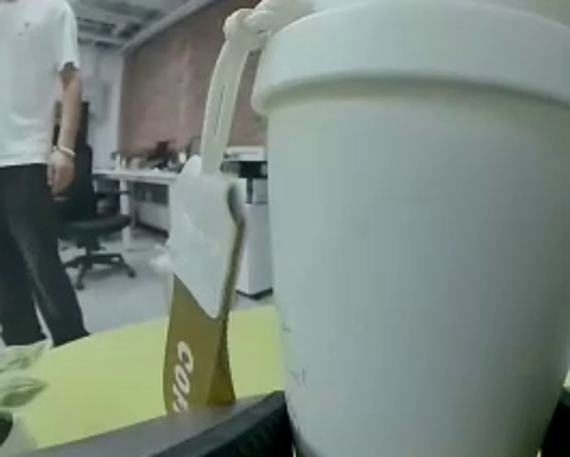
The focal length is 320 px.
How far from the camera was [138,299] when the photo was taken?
2178mm

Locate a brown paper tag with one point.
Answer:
(200, 312)

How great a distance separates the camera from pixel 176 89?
369.1 cm

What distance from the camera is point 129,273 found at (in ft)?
8.57

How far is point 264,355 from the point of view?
286 millimetres

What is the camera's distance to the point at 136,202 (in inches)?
185.69

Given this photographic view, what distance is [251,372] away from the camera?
0.858 feet

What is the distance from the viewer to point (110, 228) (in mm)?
2482

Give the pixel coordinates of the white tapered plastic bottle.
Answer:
(438, 245)

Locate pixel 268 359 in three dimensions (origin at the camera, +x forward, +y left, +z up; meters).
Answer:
(0.281, 0.018, -0.113)

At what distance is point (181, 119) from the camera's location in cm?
363.7
